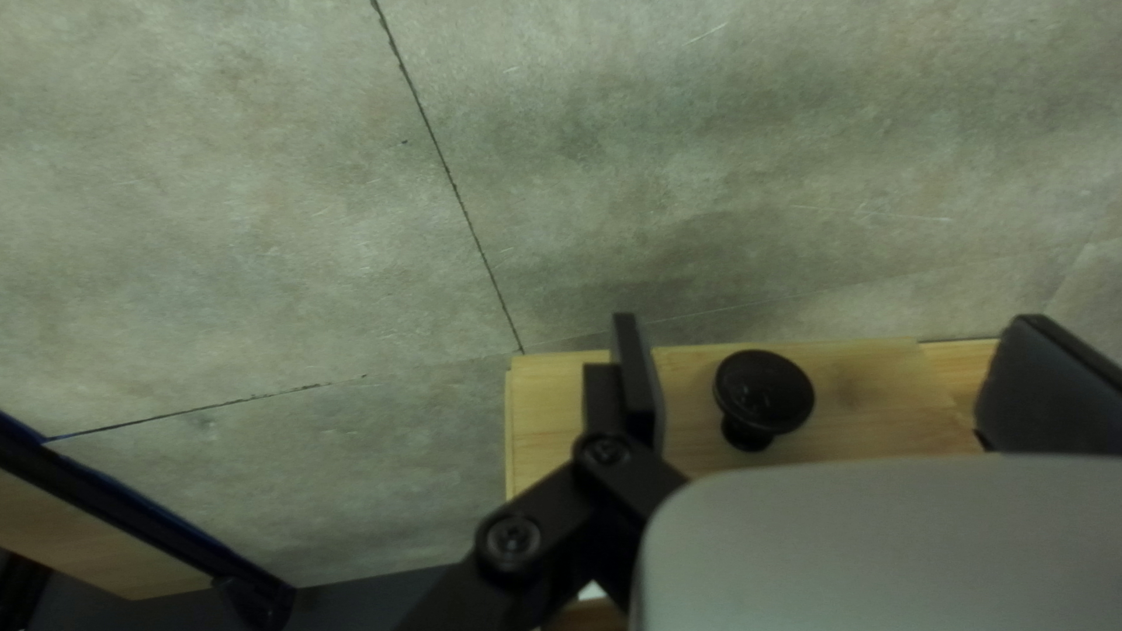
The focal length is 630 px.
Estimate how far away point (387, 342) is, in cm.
34.5
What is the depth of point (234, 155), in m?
0.251
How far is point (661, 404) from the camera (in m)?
0.116
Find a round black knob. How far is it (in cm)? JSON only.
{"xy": [761, 386], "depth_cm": 19.2}
